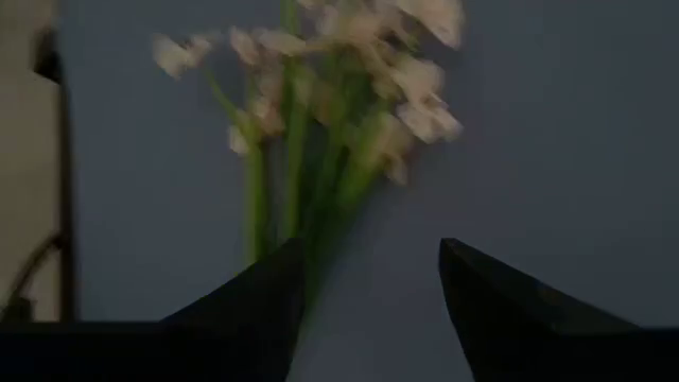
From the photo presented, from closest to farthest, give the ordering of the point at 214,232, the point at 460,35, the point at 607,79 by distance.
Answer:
the point at 607,79, the point at 460,35, the point at 214,232

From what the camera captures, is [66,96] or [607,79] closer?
[607,79]

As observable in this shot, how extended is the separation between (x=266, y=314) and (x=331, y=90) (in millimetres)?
114

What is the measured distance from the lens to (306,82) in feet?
0.525

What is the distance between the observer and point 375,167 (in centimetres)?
15.4

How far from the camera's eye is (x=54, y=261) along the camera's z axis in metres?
0.227

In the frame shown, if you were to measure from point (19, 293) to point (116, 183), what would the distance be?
0.326ft

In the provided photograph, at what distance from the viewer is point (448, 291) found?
3.84 inches

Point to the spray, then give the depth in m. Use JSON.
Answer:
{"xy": [317, 126], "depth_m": 0.170}

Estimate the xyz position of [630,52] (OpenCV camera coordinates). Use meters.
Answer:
(0.119, -0.058, 0.142)

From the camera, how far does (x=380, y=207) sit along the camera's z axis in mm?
164

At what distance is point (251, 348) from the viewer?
0.198 ft

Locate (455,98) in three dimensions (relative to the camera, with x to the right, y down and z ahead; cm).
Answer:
(5.3, -4.5, 16.1)

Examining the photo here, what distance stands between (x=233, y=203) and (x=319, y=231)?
0.056 m

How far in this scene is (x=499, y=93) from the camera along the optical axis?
0.510ft

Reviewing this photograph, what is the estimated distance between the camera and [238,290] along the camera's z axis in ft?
0.229

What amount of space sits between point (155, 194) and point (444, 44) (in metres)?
0.184

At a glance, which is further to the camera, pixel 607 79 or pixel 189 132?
pixel 189 132
